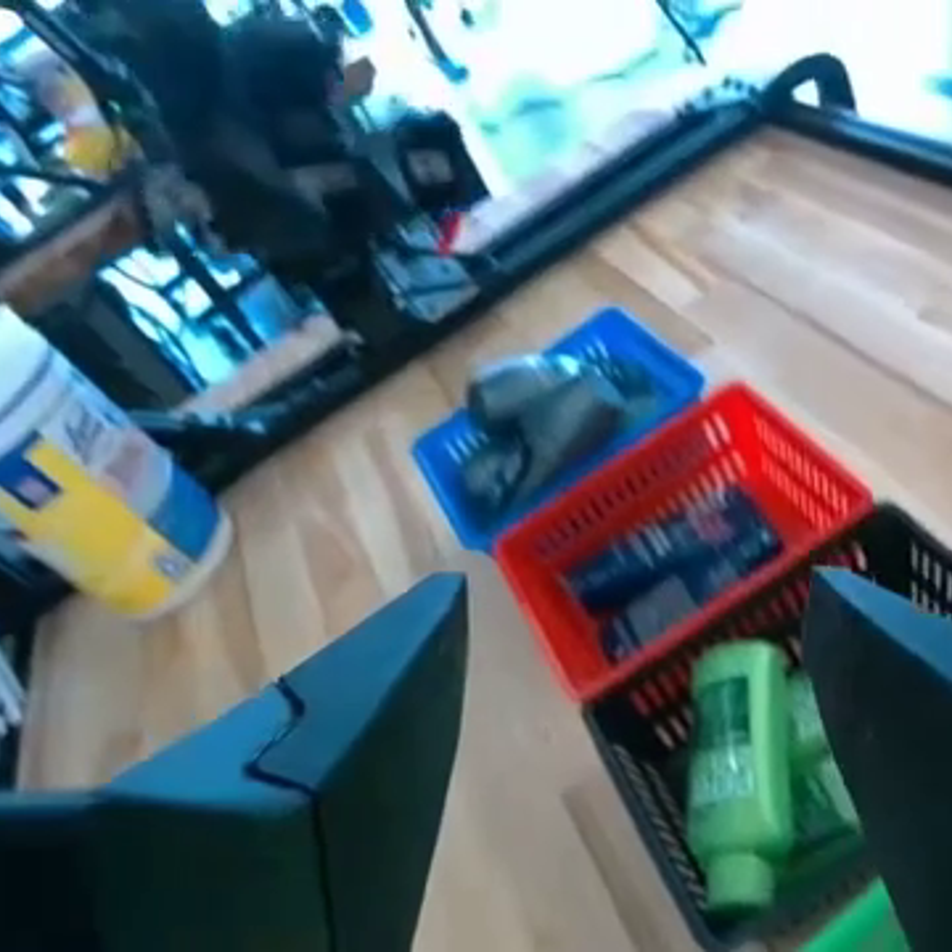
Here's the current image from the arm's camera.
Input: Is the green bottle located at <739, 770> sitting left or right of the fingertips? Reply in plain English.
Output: Measured against the claw, the green bottle located at <739, 770> lies right.
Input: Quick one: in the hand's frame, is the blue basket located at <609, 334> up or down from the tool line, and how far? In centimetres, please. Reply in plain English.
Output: The up/down offset of the blue basket located at <609, 334> from the tool axis, in the gripper's own frame, is 5.0 cm down.
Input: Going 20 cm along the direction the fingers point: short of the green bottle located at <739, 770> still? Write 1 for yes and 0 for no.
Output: 0
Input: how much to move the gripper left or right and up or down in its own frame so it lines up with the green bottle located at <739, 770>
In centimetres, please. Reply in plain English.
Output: To line the gripper up with the green bottle located at <739, 770> in its own frame, it should move 4.8 cm right and 14.8 cm down.
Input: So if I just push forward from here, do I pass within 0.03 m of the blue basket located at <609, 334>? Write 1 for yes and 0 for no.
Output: 0
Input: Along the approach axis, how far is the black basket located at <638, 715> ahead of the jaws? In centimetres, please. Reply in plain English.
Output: Moving straight along its axis, the tool tip reaches the level of the black basket located at <638, 715> after 20.4 cm.
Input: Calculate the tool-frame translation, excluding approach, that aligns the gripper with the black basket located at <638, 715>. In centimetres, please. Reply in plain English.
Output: Aligning the claw with the black basket located at <638, 715> in the gripper frame takes 1.7 cm right and 16.4 cm down.
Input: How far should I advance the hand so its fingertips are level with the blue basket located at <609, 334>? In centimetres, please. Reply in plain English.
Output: Along the gripper's pointing direction, the blue basket located at <609, 334> lies ahead of the fingertips by 42.4 cm.
